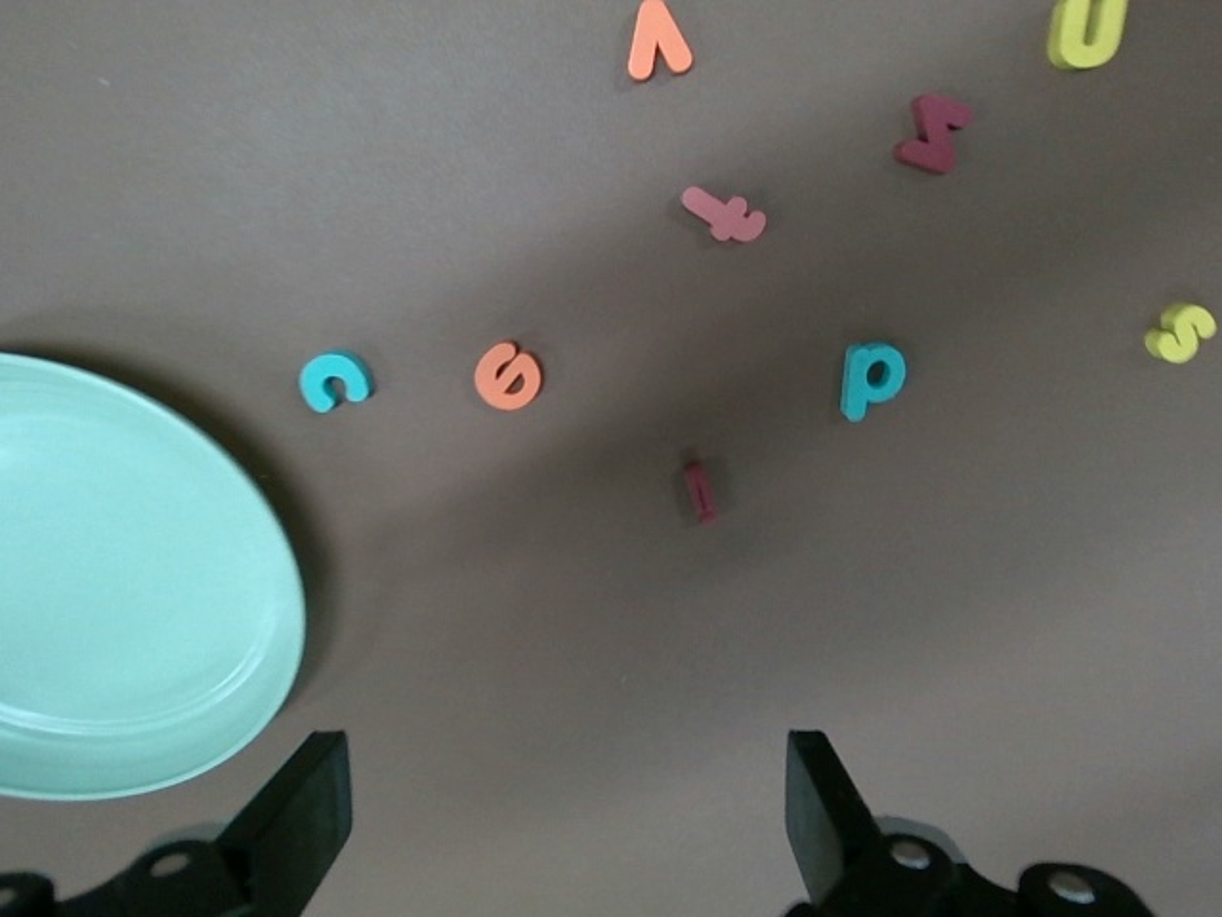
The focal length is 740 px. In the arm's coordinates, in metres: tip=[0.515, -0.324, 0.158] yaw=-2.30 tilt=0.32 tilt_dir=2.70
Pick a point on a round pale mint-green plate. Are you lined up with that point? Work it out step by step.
Round pale mint-green plate: pixel (155, 606)
Where the gripper would land: (555, 465)
Error right in the picture: about -0.171 m
Error up in the picture: about -0.051 m
Picture right, in the arm's axes = (cos(yaw), sin(yaw)) = (cos(-2.30), sin(-2.30)) = (-0.666, -0.746)
Picture up, in the arm's axes = (-sin(yaw), cos(yaw)) = (0.746, -0.666)
Move = error right * picture right + error up * picture up = -0.171 * (-0.666, -0.746) + (-0.051) * (0.746, -0.666) = (0.076, 0.162) m
Target = tip + move = (0.515, -0.324) + (0.076, 0.162) = (0.591, -0.162) m
Distance to move = sqrt(0.076^2 + 0.162^2) = 0.179 m
Lined up (within 0.02 m)? 0.179 >= 0.02, so no
